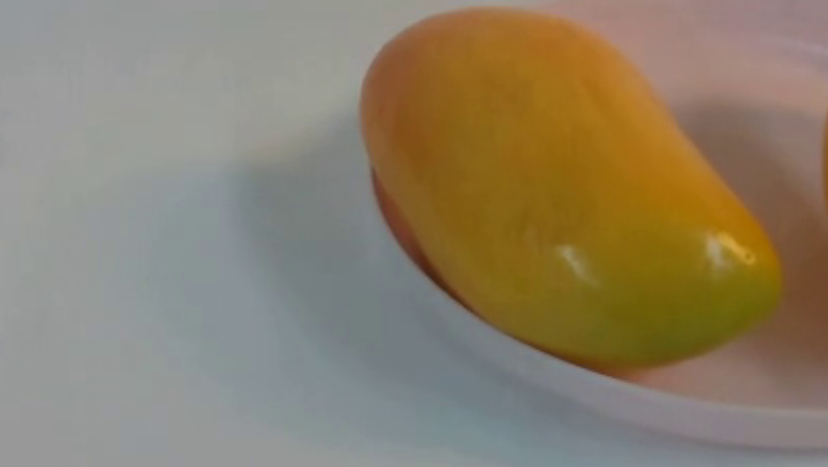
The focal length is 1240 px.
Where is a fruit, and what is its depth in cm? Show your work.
Location: (549, 188)
Edges: (443, 284), (664, 110)
Size in pixels = √((664 - 443)² + (284 - 110)²) = 281 px
Real size ≈ 6.2 cm
Depth = focal length × real size / size in pixels = 1240 × 6.2 / 281 = 27.4 cm
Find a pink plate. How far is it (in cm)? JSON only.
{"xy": [746, 58], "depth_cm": 38.3}
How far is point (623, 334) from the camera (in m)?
0.262
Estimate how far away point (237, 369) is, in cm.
31.1
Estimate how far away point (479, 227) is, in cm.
27.6
